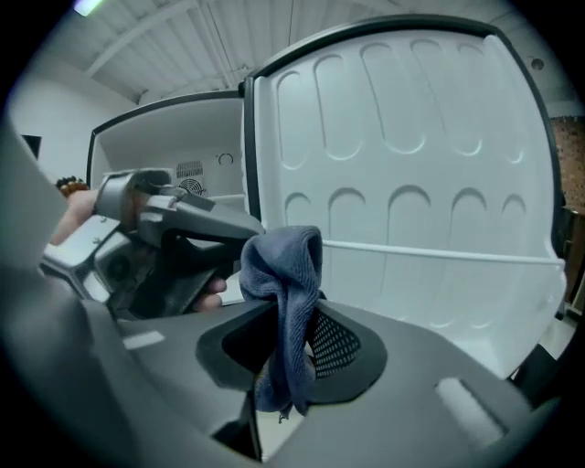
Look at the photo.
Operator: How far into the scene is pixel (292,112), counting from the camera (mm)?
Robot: About 144 mm
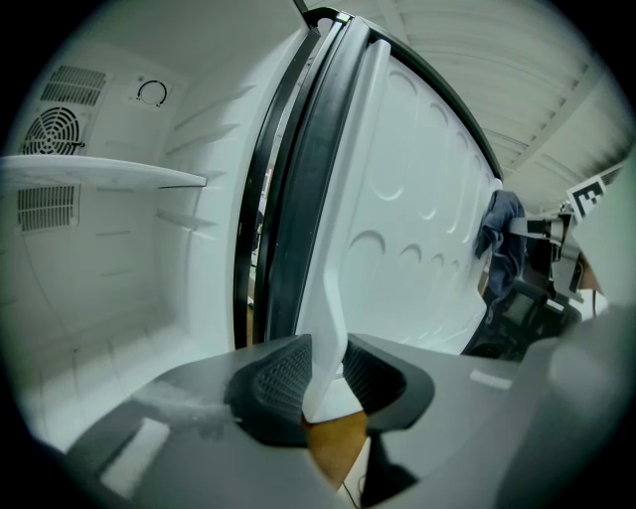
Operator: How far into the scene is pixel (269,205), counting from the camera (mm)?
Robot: About 89 mm
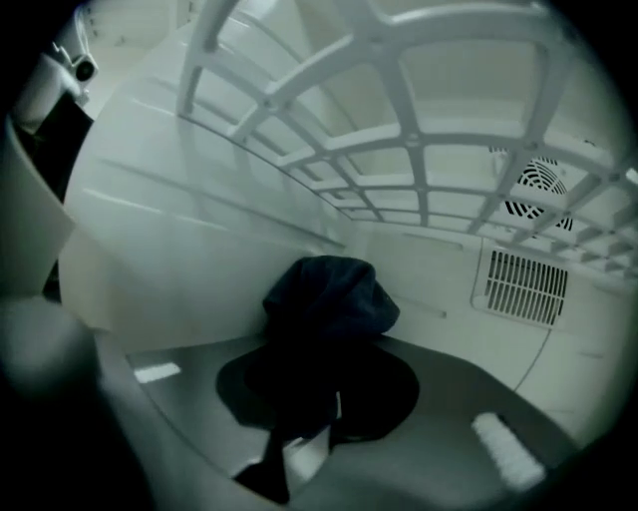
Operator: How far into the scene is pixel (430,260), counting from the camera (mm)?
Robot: About 119 mm
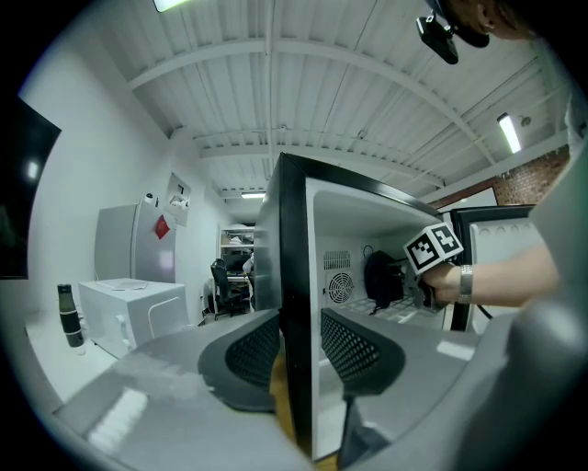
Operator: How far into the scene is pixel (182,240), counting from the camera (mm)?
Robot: About 1612 mm
